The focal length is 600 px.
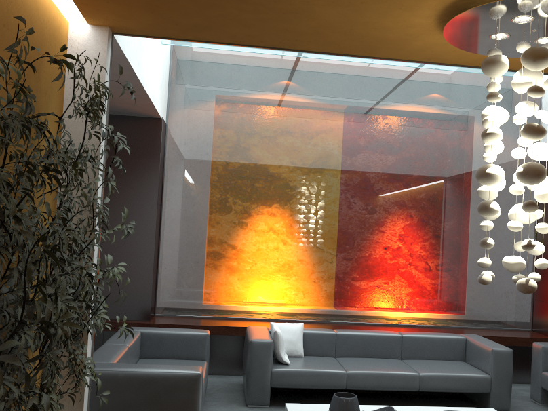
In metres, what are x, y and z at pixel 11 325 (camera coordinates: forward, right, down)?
(2.53, -1.09, 0.50)

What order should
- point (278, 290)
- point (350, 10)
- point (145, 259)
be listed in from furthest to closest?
point (278, 290) > point (145, 259) > point (350, 10)

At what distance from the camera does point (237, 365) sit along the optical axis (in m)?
7.14

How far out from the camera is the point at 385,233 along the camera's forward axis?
783 centimetres

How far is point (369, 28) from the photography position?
3.71m

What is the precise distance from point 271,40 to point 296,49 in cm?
23

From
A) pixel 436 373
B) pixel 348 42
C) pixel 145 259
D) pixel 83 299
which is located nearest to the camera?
pixel 83 299

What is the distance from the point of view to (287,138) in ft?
25.5

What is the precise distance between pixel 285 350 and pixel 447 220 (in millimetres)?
2975

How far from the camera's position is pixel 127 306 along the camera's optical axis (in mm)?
7067

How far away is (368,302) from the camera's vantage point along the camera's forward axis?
7770 mm

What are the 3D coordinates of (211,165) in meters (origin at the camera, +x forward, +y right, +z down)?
(7.69, -0.79, -0.51)

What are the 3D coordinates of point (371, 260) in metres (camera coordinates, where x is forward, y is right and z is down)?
(7.80, 1.27, 0.72)

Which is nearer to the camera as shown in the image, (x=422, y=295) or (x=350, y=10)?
(x=350, y=10)

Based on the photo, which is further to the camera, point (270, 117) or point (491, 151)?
point (270, 117)

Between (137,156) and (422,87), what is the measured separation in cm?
380

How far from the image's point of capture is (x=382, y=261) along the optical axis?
781 cm

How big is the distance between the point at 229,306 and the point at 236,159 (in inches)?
73.8

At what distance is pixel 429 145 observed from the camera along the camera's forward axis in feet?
26.0

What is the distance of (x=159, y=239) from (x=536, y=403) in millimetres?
4804

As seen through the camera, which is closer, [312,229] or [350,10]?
[350,10]

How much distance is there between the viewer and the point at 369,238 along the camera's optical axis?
25.6 ft

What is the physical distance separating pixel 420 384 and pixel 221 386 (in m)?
2.16
